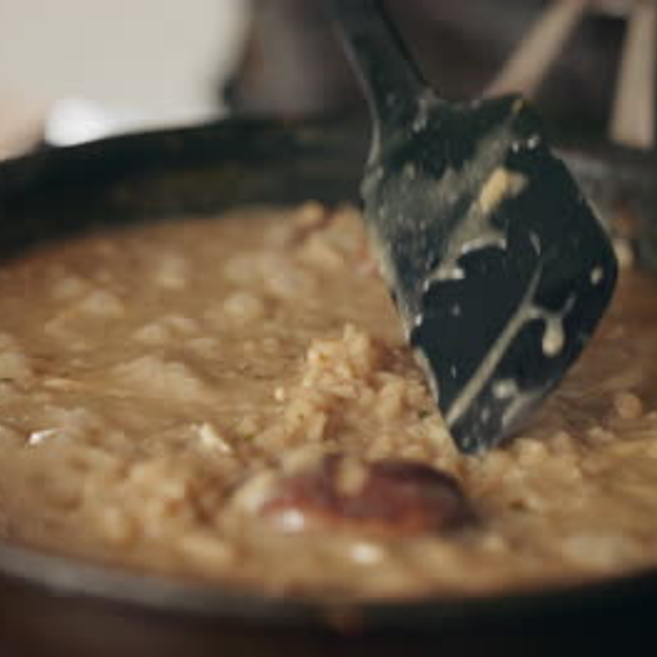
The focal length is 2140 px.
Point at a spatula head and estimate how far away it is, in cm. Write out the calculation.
Location: (486, 260)
Opposite edges: (456, 105), (516, 429)
Apparent size = √((516 − 456)² + (429 − 105)²) = 330 px
Physical size ≈ 8.6 cm
Distance from the camera = focal length × physical size / apparent size = 2140 × 8.6 / 330 = 55.8 cm
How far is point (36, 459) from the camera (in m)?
0.528
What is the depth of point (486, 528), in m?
0.497
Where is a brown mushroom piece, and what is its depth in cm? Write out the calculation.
Location: (369, 498)
Opposite edges: (265, 498), (469, 503)
Apparent size = √((469 − 265)² + (503 − 498)²) = 204 px
Physical size ≈ 4.7 cm
Distance from the camera = focal length × physical size / apparent size = 2140 × 4.7 / 204 = 49.3 cm
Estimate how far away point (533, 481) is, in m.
0.521
